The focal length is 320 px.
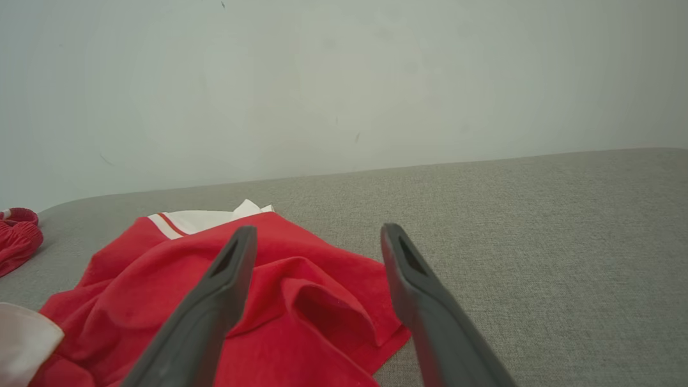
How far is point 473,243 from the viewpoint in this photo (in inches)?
9.86

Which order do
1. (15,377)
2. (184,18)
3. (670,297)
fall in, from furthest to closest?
1. (184,18)
2. (670,297)
3. (15,377)

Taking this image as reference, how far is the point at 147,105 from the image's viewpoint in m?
0.58

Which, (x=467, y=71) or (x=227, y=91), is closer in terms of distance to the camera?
(x=467, y=71)

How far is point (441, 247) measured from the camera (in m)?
0.25

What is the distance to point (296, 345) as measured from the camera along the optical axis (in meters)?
0.17

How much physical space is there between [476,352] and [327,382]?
0.404 ft

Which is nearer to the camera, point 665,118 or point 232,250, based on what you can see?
point 232,250

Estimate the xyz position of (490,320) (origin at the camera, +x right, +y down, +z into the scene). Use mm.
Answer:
(89, 77, 190)

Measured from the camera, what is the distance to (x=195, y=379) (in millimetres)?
61

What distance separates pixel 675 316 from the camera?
17.6cm

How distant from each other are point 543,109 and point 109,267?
58.0 centimetres

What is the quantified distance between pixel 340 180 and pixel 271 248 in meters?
0.21

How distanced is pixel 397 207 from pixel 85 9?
2.090 ft

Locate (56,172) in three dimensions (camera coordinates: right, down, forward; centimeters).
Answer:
(-68.0, -5.0, 69.5)

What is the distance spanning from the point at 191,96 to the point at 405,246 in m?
0.58

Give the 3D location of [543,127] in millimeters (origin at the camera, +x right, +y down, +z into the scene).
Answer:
(311, -103, 500)

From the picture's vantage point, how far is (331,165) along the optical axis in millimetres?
584

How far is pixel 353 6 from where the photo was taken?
1.505 ft

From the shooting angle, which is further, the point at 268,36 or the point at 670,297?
the point at 268,36

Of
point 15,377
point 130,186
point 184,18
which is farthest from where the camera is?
point 130,186

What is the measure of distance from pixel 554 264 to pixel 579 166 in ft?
0.61

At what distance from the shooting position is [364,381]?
0.15 metres
